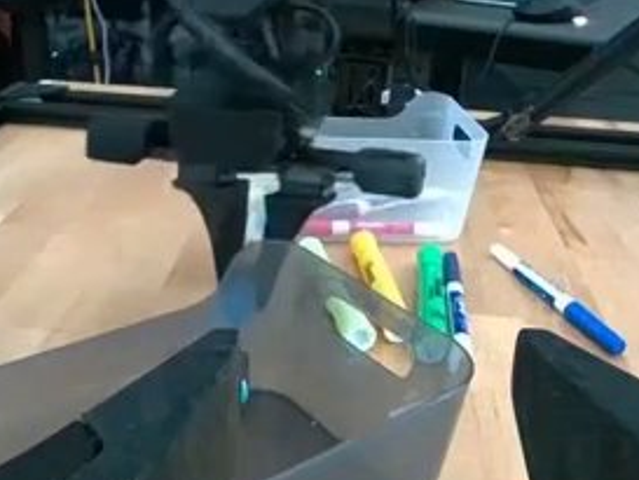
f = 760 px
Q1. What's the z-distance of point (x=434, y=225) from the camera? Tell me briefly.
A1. About 561 mm from the camera.

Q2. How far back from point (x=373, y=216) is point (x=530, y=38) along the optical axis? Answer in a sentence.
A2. The gap is 467 mm.

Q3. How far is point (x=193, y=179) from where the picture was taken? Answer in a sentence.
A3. The depth is 379 mm.

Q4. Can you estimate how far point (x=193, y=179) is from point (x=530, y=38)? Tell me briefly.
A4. Estimated: 767 mm.

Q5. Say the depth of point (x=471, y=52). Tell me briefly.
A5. Maybe 1056 mm.

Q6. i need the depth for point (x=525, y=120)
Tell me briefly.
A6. 724 mm, roughly.

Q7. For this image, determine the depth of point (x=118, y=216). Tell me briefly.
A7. Depth: 567 mm.

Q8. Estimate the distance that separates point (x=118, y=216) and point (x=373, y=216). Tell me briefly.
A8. Close to 191 mm.

